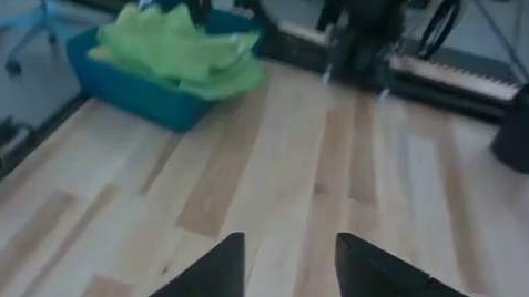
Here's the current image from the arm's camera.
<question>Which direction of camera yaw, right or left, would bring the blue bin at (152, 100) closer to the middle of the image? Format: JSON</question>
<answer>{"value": "left"}</answer>
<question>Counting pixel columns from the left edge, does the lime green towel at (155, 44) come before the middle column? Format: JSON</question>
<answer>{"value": "yes"}</answer>
